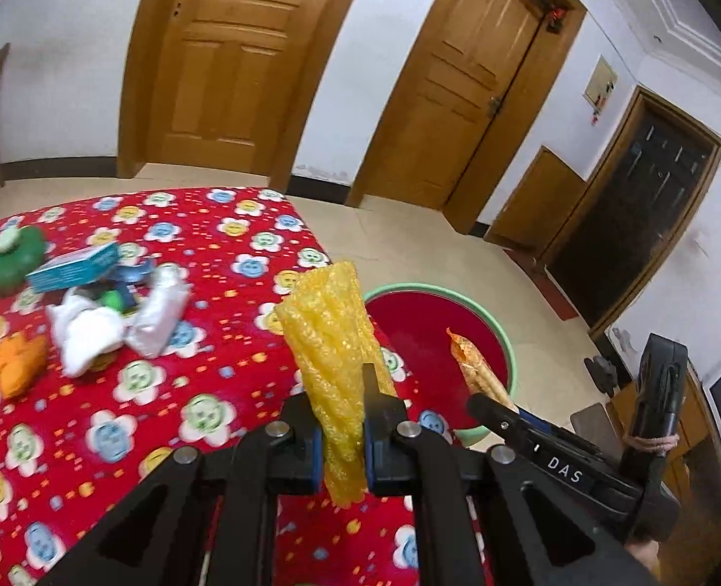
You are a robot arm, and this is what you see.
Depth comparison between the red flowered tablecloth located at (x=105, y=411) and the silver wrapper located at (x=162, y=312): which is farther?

the silver wrapper

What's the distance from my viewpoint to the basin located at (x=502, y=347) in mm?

400 mm

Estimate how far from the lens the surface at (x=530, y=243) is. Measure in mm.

2361 mm

